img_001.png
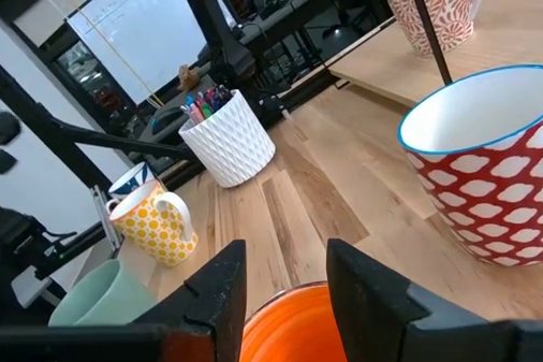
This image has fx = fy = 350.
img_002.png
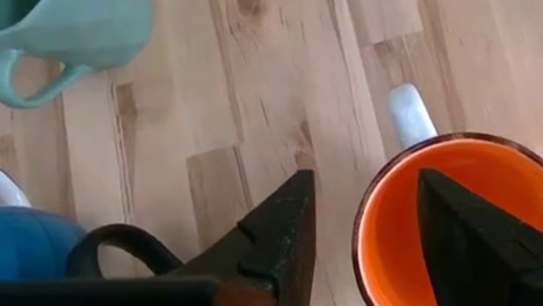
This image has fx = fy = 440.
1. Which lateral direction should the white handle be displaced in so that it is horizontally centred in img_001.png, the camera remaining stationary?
right
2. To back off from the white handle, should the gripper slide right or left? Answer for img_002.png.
left
